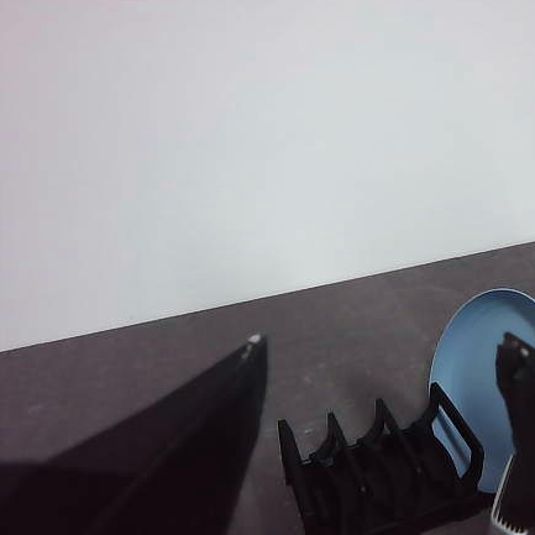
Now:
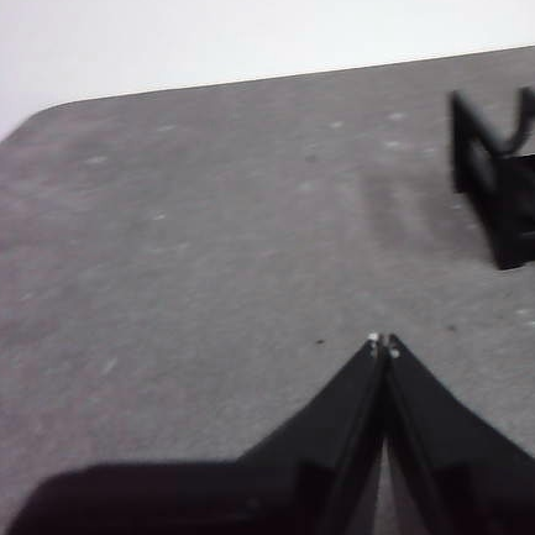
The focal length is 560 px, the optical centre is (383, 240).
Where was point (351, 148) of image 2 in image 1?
hidden
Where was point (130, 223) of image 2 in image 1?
out of view
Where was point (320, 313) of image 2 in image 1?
out of view
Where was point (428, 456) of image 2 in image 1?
on the gripper
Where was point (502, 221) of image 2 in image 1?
out of view
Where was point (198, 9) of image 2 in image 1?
[66, 278]
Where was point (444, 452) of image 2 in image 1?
on the gripper
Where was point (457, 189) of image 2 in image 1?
[287, 482]
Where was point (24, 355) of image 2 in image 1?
out of view
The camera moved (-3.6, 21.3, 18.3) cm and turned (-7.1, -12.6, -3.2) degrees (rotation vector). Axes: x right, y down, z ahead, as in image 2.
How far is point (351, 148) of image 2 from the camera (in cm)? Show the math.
Same point in image 1: hidden, so can't triangulate
Estimated depth ≈ 51.9 cm
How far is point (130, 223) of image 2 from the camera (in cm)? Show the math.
Same point in image 1: out of view, so can't triangulate
Estimated depth ≈ 43.4 cm
